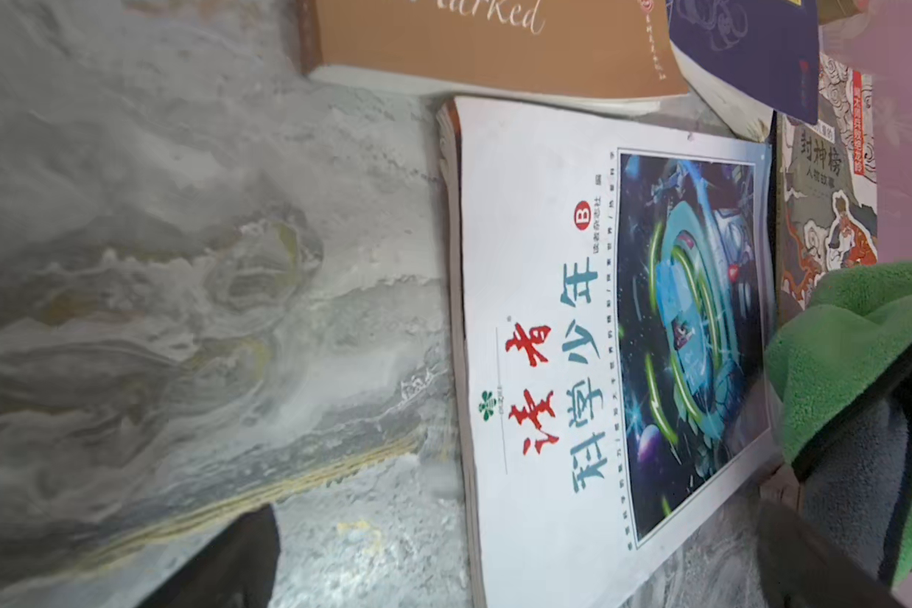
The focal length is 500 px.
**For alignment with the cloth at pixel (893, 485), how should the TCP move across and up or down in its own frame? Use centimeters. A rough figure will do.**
right 18 / down 11

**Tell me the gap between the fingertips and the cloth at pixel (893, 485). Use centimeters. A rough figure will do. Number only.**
23

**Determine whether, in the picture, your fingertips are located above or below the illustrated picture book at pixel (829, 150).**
below

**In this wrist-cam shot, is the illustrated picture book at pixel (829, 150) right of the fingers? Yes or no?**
yes

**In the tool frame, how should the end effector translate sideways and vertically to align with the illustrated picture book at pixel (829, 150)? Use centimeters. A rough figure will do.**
right 27 / down 3

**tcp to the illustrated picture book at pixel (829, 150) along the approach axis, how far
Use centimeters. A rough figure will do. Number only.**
35

